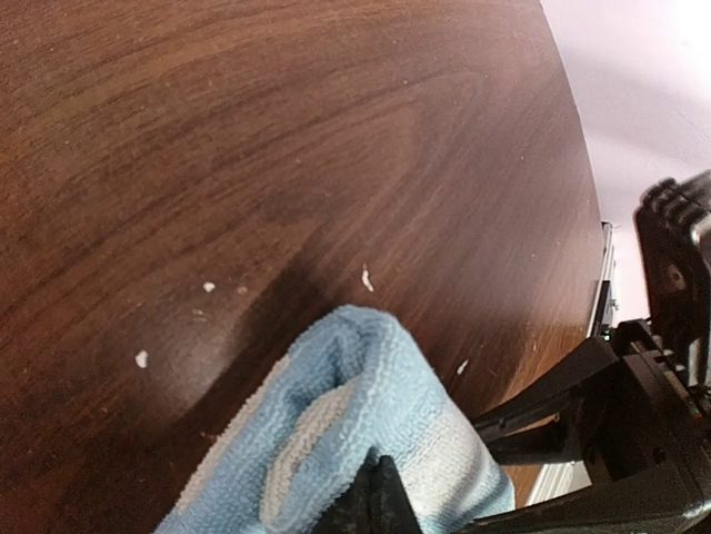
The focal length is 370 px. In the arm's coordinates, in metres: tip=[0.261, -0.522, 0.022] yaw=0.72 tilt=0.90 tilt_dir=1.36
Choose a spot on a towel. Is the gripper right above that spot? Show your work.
Towel: pixel (353, 395)
Spot straight below the gripper: (336, 457)
Gap right in the image ≈ -0.016 m (as if seen from straight overhead; perspective puts the point's pixel right of the landing spot)
Gap up in the image ≈ 0.027 m
Image right, in the arm's axes = (cos(yaw), sin(yaw)) = (cos(0.72), sin(0.72)) = (0.752, 0.659)
Image up, in the arm's axes = (-sin(yaw), cos(yaw)) = (-0.659, 0.752)
Move = gap right × image right + gap up × image up = -0.016 × (0.752, 0.659) + 0.027 × (-0.659, 0.752) = (-0.030, 0.010) m
Goal = tip + move = (0.261, -0.522) + (-0.030, 0.010) = (0.231, -0.512) m
Distance to move = √((-0.030)² + 0.010²) = 0.032 m
Lined up (within 0.02 m)? 0.032 ≥ 0.02, so no
